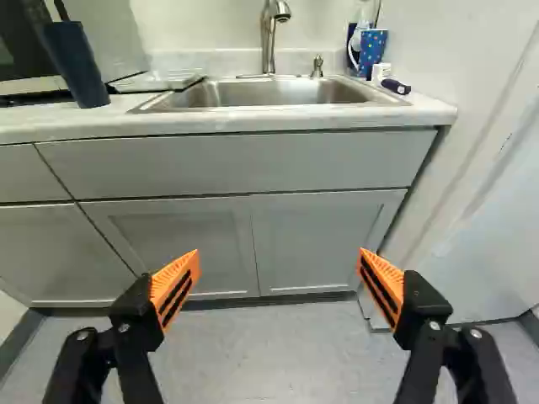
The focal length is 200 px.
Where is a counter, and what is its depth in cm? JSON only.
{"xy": [236, 124], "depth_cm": 40.6}
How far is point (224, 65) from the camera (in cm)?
79.1
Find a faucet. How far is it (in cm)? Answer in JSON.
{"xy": [269, 34], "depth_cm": 65.4}
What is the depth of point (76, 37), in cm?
37.8
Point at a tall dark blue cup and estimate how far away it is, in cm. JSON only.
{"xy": [75, 66], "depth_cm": 40.0}
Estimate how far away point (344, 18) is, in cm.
73.1
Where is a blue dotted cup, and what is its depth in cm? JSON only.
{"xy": [371, 49], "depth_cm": 65.6}
